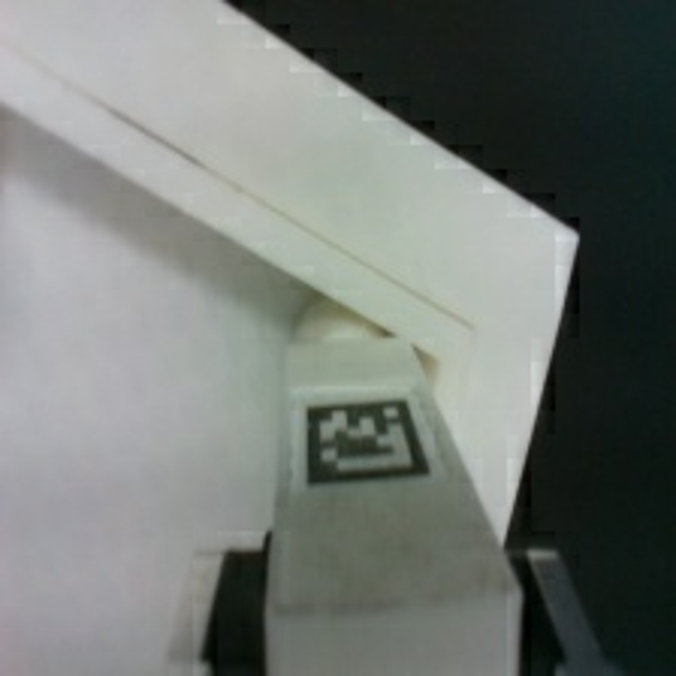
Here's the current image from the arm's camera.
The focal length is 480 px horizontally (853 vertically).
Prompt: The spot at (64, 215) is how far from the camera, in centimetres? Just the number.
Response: 13.6

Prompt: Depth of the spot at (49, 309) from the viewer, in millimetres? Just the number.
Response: 140

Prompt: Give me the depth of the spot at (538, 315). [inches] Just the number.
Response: 4.8

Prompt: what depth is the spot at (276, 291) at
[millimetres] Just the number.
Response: 143

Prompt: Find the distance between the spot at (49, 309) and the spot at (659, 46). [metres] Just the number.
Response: 0.186

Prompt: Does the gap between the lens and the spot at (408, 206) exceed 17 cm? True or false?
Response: false

